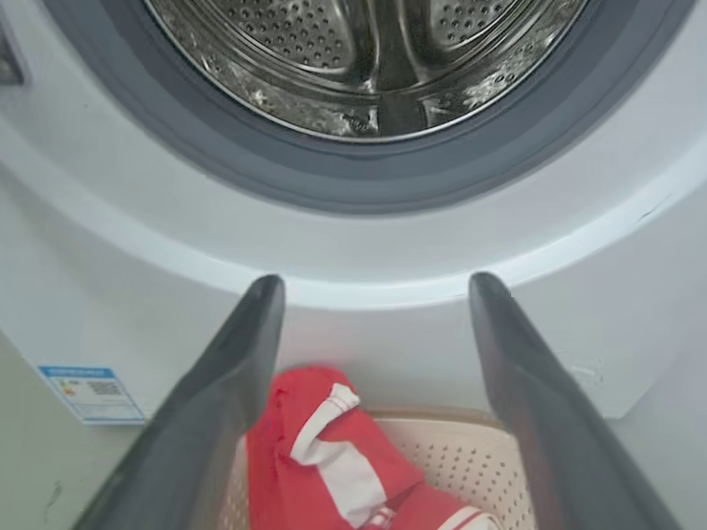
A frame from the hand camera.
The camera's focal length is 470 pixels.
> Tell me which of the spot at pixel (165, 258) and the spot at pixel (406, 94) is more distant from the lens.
The spot at pixel (406, 94).
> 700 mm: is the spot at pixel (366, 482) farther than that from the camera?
No.
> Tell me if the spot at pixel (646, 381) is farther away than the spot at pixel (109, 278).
Yes.
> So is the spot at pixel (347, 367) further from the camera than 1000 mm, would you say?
No.
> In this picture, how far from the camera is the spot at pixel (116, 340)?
417 mm.
